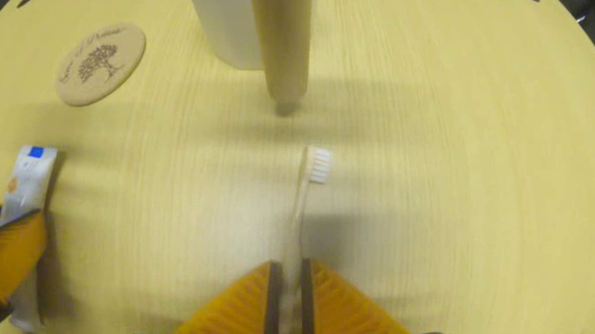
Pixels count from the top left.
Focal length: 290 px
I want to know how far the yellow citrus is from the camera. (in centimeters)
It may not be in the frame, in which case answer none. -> none
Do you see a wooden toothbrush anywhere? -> Yes.
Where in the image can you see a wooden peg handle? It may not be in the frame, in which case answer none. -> (x=281, y=33)
